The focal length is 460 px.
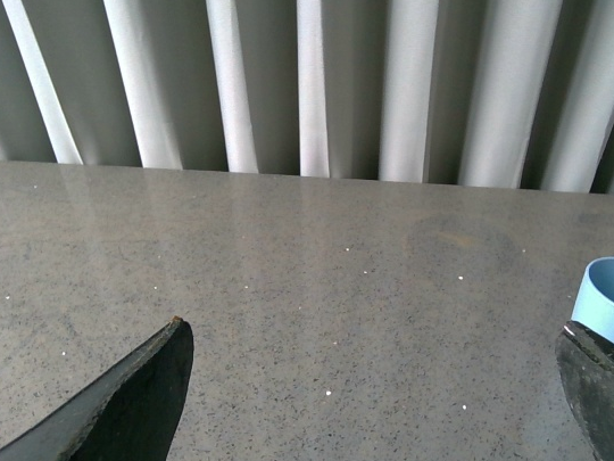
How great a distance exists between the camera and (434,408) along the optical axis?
363 millimetres

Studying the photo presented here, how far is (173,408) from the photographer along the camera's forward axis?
91 millimetres

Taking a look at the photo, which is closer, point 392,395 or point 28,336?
point 392,395

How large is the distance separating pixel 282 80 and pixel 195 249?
0.974 feet

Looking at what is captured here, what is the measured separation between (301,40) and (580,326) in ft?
1.98

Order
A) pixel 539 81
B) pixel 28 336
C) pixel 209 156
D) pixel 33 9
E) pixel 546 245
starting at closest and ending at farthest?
pixel 28 336 < pixel 546 245 < pixel 539 81 < pixel 33 9 < pixel 209 156

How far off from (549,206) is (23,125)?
0.88 meters

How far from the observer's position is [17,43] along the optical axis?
70.1 cm

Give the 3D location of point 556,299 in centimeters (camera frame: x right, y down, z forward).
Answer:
(27.2, 7.6, 47.9)

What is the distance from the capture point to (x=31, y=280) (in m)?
0.53

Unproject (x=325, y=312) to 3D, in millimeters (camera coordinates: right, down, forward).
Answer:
(20, 84, 467)

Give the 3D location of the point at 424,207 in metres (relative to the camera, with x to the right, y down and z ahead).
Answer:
(0.175, -0.034, 0.667)

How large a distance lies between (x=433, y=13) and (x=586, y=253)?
0.36 m

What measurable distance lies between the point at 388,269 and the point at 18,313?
39.8cm

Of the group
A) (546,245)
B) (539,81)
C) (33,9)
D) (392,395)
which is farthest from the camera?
(33,9)

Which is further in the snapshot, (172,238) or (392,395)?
(172,238)

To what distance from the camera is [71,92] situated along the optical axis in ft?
2.40

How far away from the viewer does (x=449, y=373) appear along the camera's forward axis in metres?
0.39

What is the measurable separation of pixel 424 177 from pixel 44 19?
23.98 inches

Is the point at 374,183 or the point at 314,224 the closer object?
the point at 314,224

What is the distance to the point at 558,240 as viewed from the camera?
1.909 ft

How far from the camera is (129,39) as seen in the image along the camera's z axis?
2.151 feet

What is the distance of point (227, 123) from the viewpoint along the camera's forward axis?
0.73m
